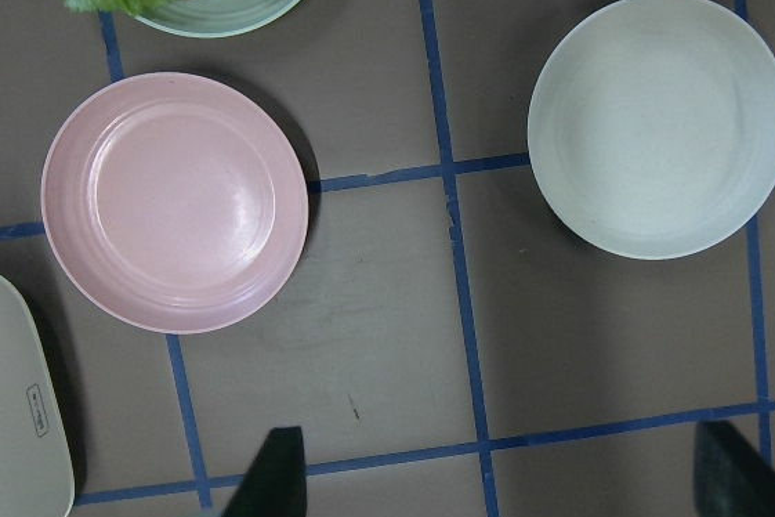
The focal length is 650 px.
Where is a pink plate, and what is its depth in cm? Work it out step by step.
Position in the image: (174, 220)
Edge pixels: (40, 203), (307, 203)
Span in pixels = 307 − 40 = 267 px
Physical span ≈ 19.6 cm
Distance = focal length × physical span / span in pixels = 650 × 19.6 / 267 = 47.7 cm
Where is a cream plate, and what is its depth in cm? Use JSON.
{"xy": [659, 122], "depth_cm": 50.0}
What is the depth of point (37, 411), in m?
0.50
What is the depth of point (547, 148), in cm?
49.2
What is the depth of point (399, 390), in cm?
54.1
